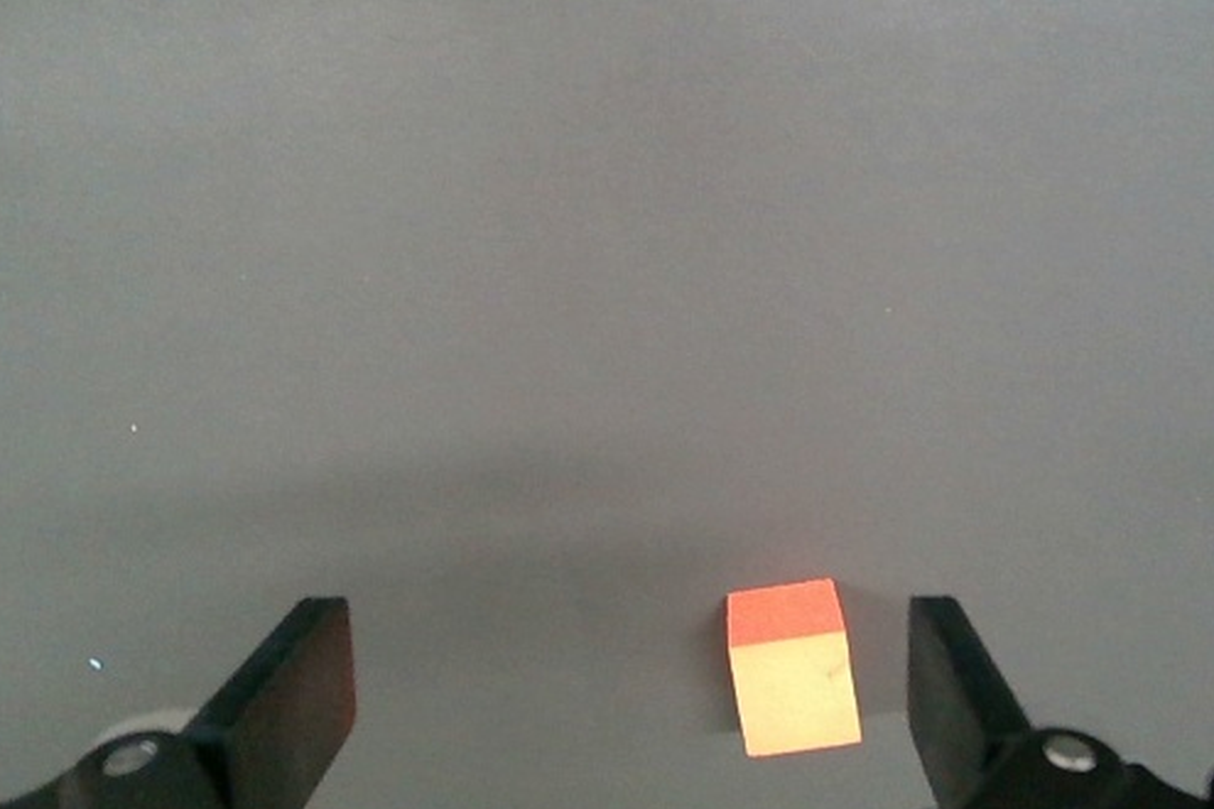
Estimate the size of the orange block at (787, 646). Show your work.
True span ≈ 8.3 cm
Endpoints: (778, 586), (803, 748)
Apparent span = √((803 − 778)² + (748 − 586)²) = 164 px
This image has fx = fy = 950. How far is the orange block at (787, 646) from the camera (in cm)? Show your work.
Distance = focal length × true span / apparent span = 950 × 8.3 / 164 = 48.1 cm
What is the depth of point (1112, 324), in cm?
50.7
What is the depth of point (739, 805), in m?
0.562
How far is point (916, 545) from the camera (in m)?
0.531
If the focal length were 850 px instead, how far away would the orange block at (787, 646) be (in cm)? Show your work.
Distance = focal length × true span / apparent span = 850 × 8.3 / 164 = 43.0 cm
